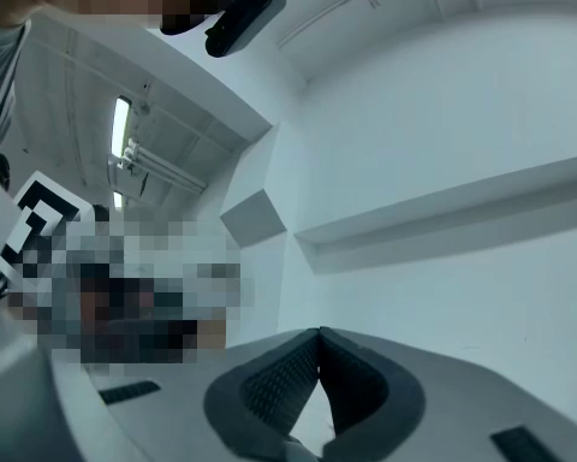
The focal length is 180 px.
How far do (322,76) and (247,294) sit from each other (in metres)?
1.880

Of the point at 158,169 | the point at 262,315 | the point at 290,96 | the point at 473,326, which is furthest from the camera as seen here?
the point at 158,169

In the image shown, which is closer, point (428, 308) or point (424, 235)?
point (428, 308)

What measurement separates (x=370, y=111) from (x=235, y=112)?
739mm

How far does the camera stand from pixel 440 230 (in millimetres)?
463

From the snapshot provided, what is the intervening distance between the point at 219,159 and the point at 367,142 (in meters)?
2.681

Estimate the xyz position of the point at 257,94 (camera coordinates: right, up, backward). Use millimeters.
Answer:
(-212, 832, -990)

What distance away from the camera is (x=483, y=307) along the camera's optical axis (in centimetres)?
29.7

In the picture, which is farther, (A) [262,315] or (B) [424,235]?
(A) [262,315]

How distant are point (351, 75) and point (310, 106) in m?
0.384

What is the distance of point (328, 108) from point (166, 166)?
108.64 inches

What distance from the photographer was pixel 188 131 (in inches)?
92.24

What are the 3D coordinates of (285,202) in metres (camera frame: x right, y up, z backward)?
(-0.014, 0.122, -0.786)

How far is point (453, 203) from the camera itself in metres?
0.409

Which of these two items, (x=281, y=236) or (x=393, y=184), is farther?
(x=281, y=236)

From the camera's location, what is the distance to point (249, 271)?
837mm

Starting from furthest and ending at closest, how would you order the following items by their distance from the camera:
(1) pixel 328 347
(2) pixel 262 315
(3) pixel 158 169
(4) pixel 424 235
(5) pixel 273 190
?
(3) pixel 158 169 → (5) pixel 273 190 → (2) pixel 262 315 → (4) pixel 424 235 → (1) pixel 328 347

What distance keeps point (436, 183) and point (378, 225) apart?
24.7cm

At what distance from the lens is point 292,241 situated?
0.753m

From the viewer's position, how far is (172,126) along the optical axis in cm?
225.2

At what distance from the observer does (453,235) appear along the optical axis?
1.397 feet

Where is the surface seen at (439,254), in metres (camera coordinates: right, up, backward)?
(0.466, -0.069, -0.443)

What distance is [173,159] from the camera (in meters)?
2.801
